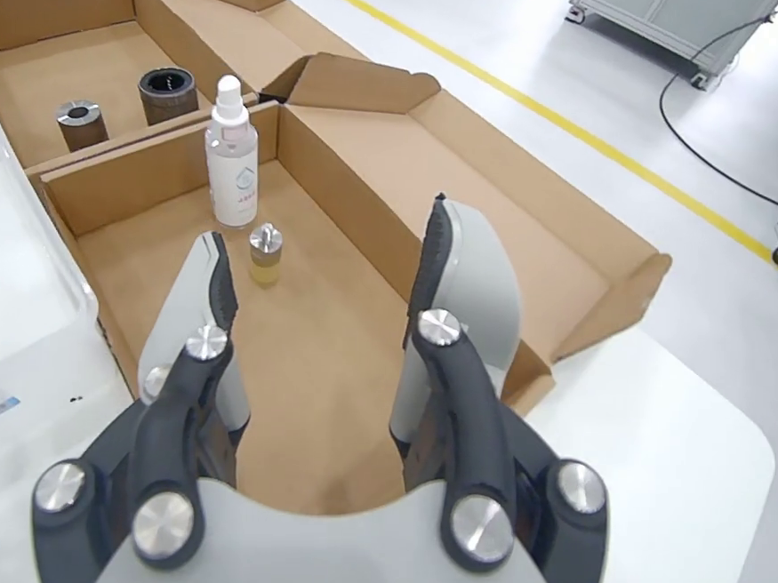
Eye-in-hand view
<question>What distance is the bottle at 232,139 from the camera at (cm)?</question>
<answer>around 31.7 centimetres</answer>
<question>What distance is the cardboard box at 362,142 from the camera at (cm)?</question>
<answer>around 41.7 centimetres</answer>
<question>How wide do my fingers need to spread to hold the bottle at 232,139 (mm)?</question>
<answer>around 39 millimetres</answer>
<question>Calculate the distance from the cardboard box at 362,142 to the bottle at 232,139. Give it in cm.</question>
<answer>around 14.3 centimetres</answer>
